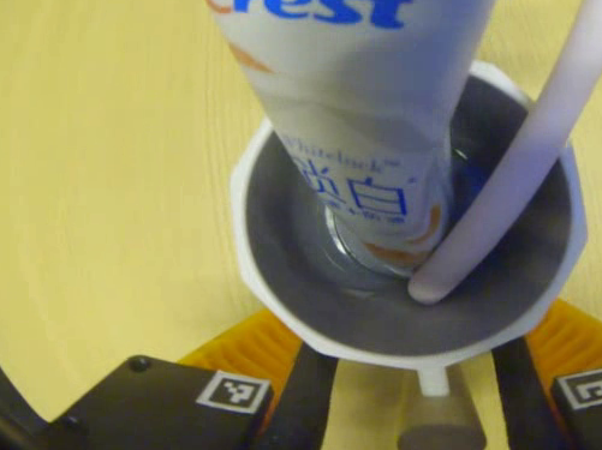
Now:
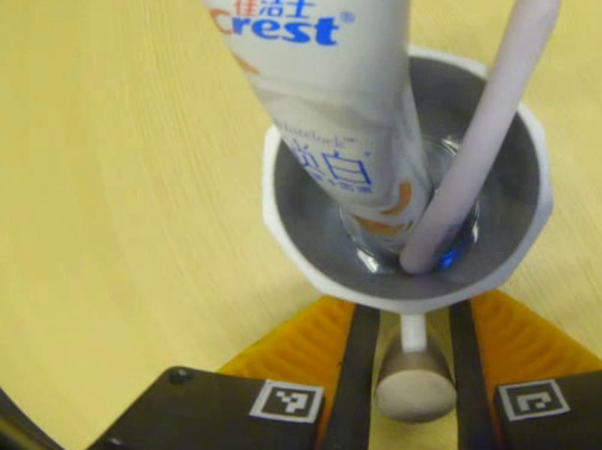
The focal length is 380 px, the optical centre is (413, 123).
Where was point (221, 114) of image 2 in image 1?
[511, 24]
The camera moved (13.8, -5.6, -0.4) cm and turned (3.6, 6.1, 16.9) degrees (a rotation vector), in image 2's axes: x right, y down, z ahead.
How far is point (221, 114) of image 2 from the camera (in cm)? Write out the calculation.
Match in image 1: (511, 24)
Lens distortion: too large to triangulate
Estimated depth: about 22.3 cm
